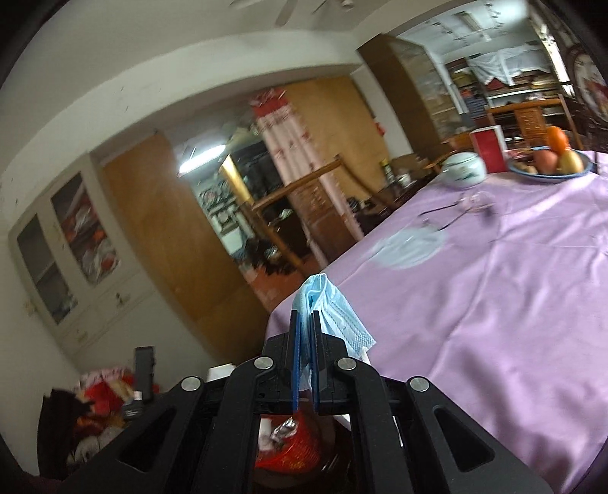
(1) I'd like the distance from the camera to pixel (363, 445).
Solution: Approximately 41 mm
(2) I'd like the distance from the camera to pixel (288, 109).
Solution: Approximately 1764 mm
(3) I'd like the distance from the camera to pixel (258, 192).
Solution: Approximately 3893 mm
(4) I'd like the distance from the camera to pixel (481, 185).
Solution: Approximately 490 mm
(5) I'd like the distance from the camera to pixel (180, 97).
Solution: Approximately 1091 mm
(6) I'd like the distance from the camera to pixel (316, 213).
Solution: Approximately 1031 mm
